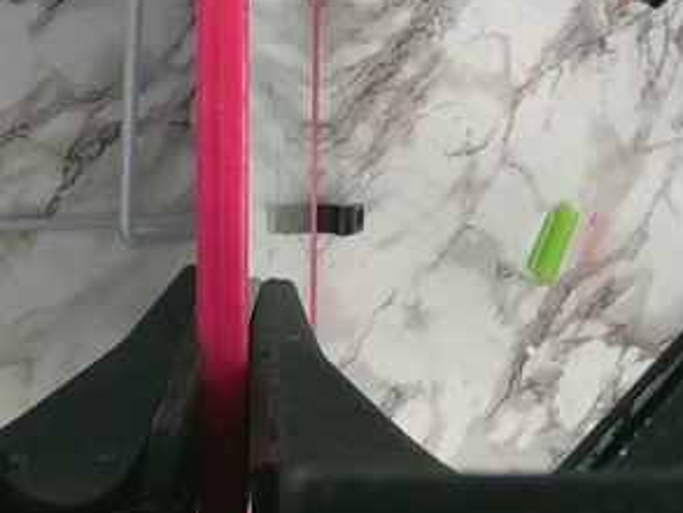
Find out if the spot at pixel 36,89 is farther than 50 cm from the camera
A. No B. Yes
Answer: A
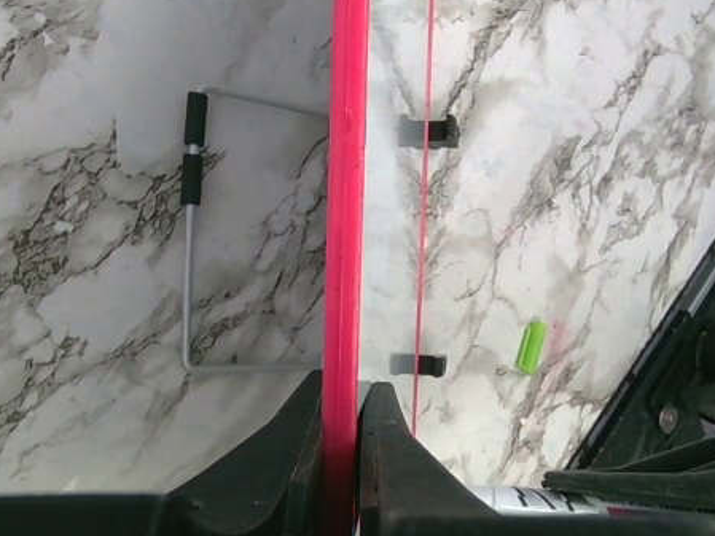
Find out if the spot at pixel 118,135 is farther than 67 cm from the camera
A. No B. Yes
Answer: A
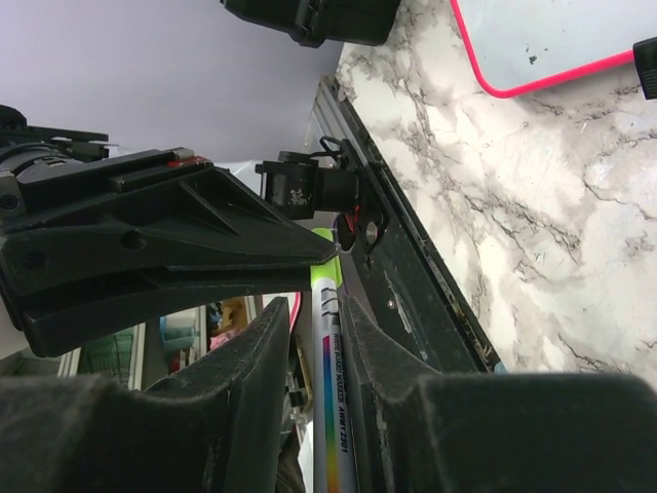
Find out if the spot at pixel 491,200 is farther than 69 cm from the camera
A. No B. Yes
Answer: A
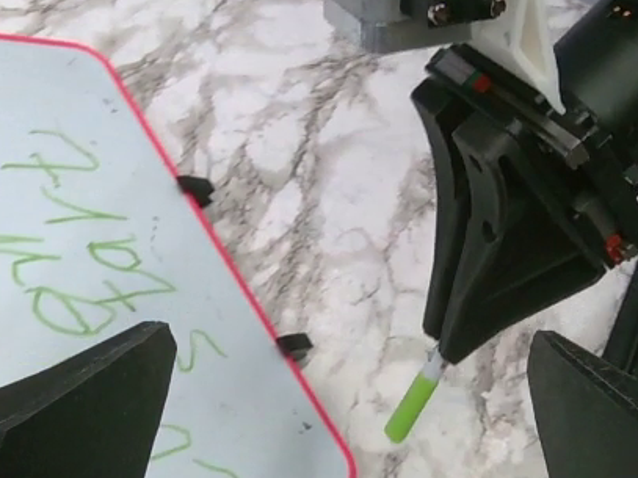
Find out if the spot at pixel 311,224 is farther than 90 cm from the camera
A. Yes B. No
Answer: B
